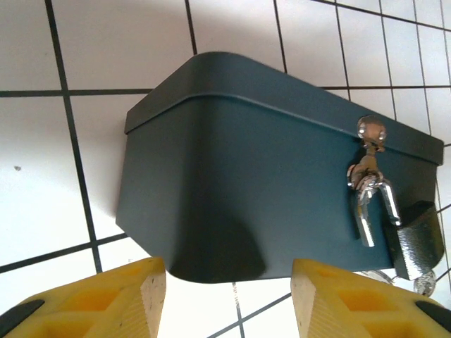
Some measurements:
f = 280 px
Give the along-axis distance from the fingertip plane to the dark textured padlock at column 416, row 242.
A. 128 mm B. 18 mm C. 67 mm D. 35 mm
D. 35 mm
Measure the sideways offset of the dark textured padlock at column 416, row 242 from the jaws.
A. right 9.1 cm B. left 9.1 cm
A. right 9.1 cm
